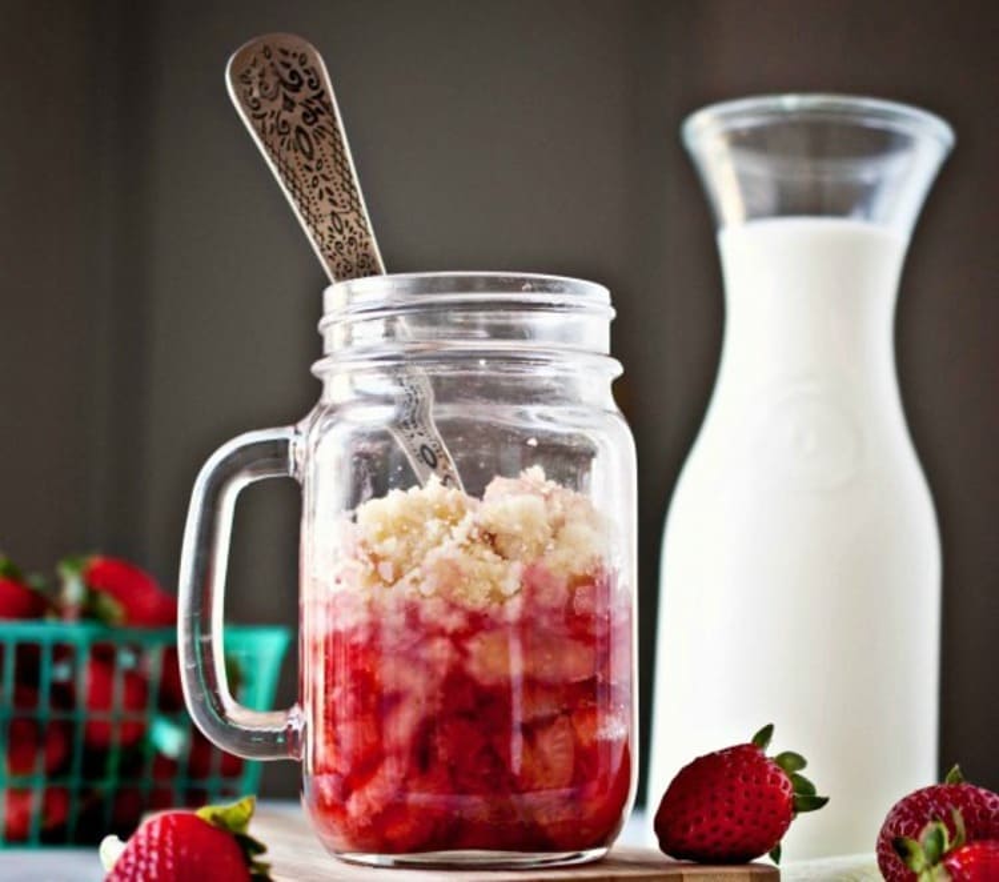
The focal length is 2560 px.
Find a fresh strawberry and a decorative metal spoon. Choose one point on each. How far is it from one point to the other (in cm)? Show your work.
Fresh strawberry: at (734, 804), depth ≈ 58.5 cm
Decorative metal spoon: at (327, 197), depth ≈ 60.7 cm
Offset in the image plane ≈ 17.0 cm
Depth offset = 60.7 - 58.5 = 2.2 cm
Distance = sqrt(offset in the image plane^2 + depth offset^2) = sqrt(17.0^2 + 2.2^2) = 17.1 cm
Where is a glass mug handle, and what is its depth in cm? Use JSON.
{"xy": [212, 592], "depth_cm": 61.9}
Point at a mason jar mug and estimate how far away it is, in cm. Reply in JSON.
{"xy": [446, 577], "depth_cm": 57.4}
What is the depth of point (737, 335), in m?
0.767
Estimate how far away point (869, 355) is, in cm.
75.4
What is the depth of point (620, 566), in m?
0.601
